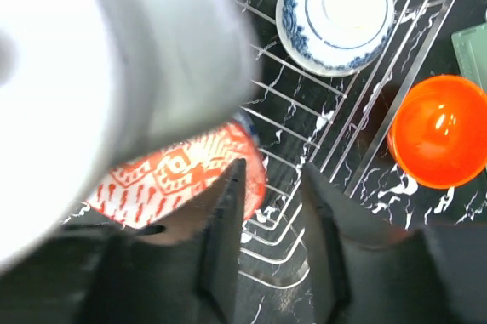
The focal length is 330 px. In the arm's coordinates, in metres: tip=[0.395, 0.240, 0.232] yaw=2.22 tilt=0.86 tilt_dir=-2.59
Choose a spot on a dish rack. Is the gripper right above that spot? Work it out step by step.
Dish rack: pixel (328, 122)
Where the gripper would land: (253, 140)
Offset right in the image ≈ 0.083 m
Offset up in the image ≈ 0.019 m
Image right, in the arm's axes = (cos(yaw), sin(yaw)) = (cos(2.22), sin(2.22)) = (-0.605, 0.797)
Image up, in the arm's axes = (-sin(yaw), cos(yaw)) = (-0.797, -0.605)
Move = offset right · image right + offset up · image up = 0.083 · (-0.605, 0.797) + 0.019 · (-0.797, -0.605) = (-0.065, 0.055) m
New position = tip + move = (0.395, 0.240) + (-0.065, 0.055) = (0.330, 0.295) m
Length of the move = √((-0.065)² + 0.055²) = 0.085 m
Lined up (within 0.02 m)? 0.085 ≥ 0.02, so no
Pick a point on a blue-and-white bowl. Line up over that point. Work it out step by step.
Blue-and-white bowl: pixel (335, 10)
Where the gripper would land: (253, 140)
Offset right in the image ≈ 0.067 m
Offset up in the image ≈ 0.113 m
Image right, in the arm's axes = (cos(yaw), sin(yaw)) = (cos(2.22), sin(2.22)) = (-0.605, 0.797)
Image up, in the arm's axes = (-sin(yaw), cos(yaw)) = (-0.797, -0.605)
Move = offset right · image right + offset up · image up = 0.067 · (-0.605, 0.797) + 0.113 · (-0.797, -0.605) = (-0.131, -0.015) m
New position = tip + move = (0.395, 0.240) + (-0.131, -0.015) = (0.264, 0.225) m
Length of the move = √((-0.131)² + (-0.015)²) = 0.132 m
Already lined up (within 0.02 m)? 0.132 ≥ 0.02, so no
